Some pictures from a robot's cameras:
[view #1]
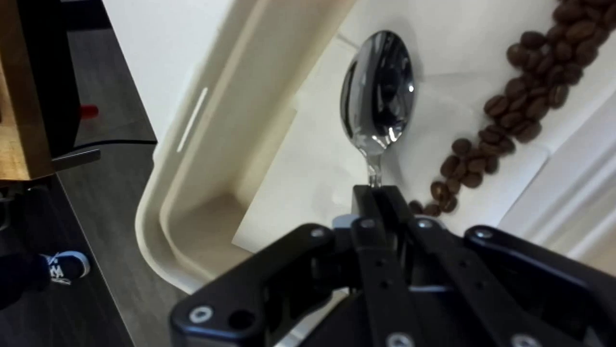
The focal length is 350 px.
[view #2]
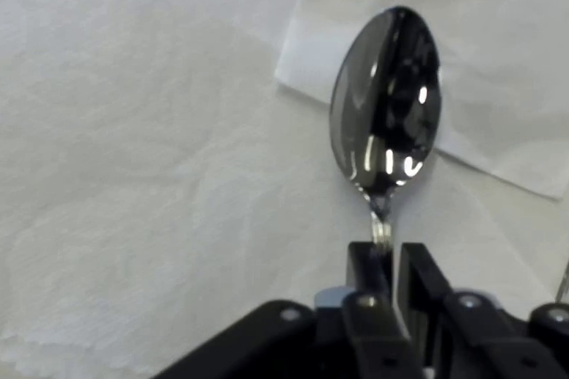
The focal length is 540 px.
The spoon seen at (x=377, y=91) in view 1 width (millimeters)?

About 34 millimeters.

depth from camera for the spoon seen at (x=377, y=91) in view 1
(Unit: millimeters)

About 159 millimeters.

